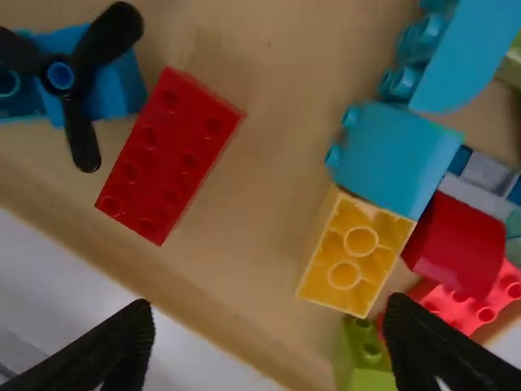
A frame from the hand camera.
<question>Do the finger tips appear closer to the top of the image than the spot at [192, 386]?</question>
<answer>yep</answer>
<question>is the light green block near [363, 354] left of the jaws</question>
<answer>nope</answer>
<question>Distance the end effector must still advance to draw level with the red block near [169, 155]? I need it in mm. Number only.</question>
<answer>48</answer>
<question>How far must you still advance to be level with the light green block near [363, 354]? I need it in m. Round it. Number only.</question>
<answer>0.03</answer>
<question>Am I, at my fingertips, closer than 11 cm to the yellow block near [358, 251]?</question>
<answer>yep</answer>
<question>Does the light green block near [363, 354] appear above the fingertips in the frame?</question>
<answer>nope</answer>
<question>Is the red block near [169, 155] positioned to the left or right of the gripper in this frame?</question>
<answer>left</answer>
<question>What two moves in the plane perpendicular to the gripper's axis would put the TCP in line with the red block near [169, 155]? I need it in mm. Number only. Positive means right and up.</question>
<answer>-38, 33</answer>
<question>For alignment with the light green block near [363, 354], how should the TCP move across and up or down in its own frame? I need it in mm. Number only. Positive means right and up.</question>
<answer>44, -58</answer>
